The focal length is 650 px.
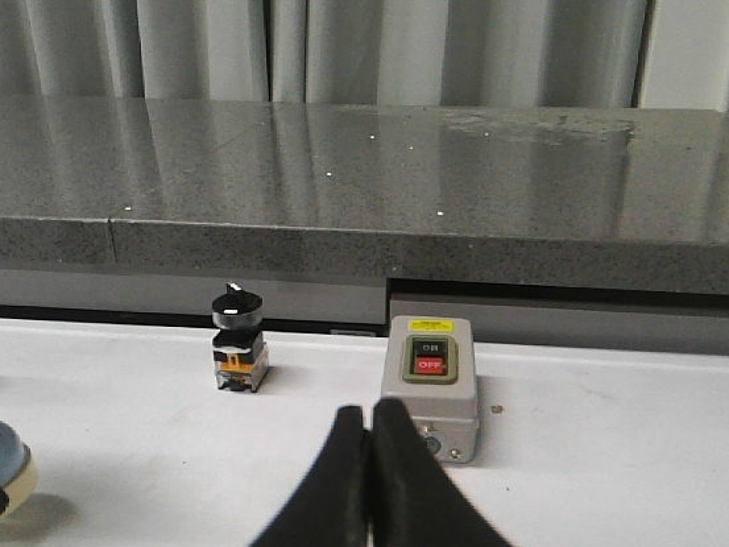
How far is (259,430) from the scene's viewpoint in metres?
0.426

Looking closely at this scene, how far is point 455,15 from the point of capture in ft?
3.391

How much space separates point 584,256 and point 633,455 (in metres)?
0.148

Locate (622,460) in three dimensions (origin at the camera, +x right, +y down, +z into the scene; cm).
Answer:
(15.8, 11.5, 40.0)

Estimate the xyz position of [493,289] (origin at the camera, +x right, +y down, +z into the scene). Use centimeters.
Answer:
(10.4, 1.3, 52.1)

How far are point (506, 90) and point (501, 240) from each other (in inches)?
25.51

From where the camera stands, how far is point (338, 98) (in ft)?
3.626

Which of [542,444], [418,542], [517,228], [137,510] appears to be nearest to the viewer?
[418,542]

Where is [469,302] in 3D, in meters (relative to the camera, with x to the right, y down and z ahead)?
(0.085, 0.023, 0.523)

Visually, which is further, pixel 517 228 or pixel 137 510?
pixel 517 228

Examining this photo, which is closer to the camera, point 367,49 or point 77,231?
point 77,231

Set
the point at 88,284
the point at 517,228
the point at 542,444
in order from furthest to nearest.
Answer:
the point at 88,284 > the point at 517,228 > the point at 542,444

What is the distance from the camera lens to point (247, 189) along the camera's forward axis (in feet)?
1.959

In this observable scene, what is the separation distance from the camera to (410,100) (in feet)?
3.567

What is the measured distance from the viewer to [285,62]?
1072mm

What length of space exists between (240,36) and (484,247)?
73.6 centimetres

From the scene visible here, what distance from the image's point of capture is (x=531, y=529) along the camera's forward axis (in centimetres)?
35.0

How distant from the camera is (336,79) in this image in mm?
1093

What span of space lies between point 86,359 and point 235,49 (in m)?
0.711

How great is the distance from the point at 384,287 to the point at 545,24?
66.4 centimetres

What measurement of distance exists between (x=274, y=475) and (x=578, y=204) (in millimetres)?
344

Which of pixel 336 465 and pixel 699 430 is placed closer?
pixel 336 465

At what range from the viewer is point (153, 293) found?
1.802 feet
